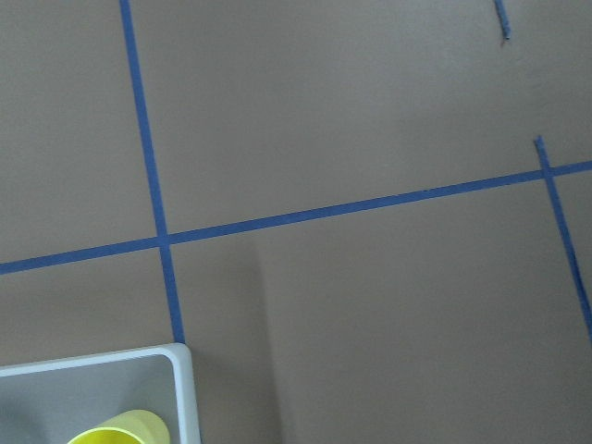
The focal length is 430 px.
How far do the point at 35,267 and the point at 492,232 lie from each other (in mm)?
446

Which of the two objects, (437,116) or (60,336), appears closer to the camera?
(60,336)

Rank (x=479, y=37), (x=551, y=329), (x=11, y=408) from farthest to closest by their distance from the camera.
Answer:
(x=479, y=37) > (x=551, y=329) > (x=11, y=408)

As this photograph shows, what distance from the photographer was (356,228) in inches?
16.89

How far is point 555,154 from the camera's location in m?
0.457

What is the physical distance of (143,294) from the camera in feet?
1.325

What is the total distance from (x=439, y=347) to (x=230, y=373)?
202 mm

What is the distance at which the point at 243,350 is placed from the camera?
404mm

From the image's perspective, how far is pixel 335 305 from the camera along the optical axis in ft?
1.367

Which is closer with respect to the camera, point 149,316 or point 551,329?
point 149,316

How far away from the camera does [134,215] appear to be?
41.3 cm

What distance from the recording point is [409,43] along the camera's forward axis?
462mm

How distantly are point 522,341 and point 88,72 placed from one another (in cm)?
50.8

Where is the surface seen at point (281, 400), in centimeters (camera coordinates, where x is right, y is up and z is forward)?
(-1.4, -16.3, 40.0)

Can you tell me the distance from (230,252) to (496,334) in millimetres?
273

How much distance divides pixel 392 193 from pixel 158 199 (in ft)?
0.762

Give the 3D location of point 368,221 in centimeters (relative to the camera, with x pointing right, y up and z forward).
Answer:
(7.2, 0.3, 43.1)

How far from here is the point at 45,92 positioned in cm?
42.3

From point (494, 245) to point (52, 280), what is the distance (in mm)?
431

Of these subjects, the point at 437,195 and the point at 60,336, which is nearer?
the point at 60,336

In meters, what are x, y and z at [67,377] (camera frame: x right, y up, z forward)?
(-0.206, -0.138, 0.387)

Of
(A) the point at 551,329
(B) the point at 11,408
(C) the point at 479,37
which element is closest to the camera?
(B) the point at 11,408

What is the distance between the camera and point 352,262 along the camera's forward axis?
42.4 centimetres
